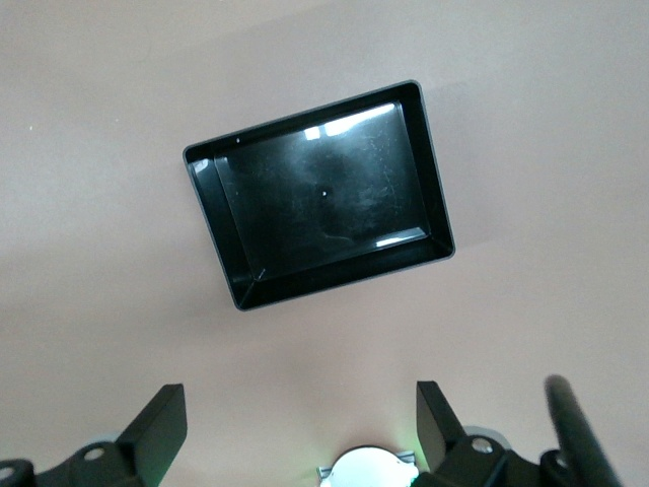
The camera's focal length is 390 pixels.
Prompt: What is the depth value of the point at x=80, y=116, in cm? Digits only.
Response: 60.1

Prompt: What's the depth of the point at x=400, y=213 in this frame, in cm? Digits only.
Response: 62.4

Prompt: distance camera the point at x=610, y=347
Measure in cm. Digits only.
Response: 66.4

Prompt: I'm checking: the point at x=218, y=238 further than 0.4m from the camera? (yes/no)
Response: Yes

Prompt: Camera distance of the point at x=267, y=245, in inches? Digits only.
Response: 25.3

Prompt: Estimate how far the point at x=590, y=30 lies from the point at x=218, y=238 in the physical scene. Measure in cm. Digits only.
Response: 60.9

